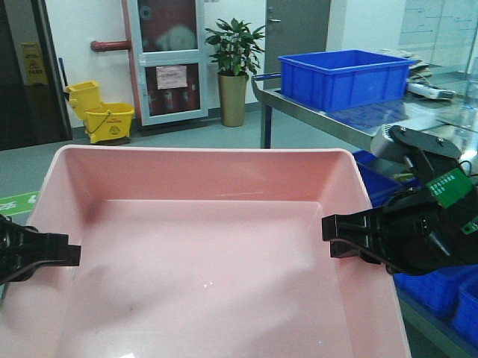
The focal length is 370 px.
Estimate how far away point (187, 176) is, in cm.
43.6
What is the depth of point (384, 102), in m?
1.58
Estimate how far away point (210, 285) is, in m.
0.41
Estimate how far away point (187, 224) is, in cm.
45.6
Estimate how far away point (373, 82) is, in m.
1.51
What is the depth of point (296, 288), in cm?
41.6
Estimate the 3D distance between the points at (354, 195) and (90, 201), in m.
0.32
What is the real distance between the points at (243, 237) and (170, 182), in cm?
11.2
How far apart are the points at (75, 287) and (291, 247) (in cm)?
24.9
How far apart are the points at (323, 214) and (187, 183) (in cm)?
17.9
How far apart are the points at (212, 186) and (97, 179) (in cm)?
13.7
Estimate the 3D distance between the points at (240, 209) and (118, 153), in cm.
16.9
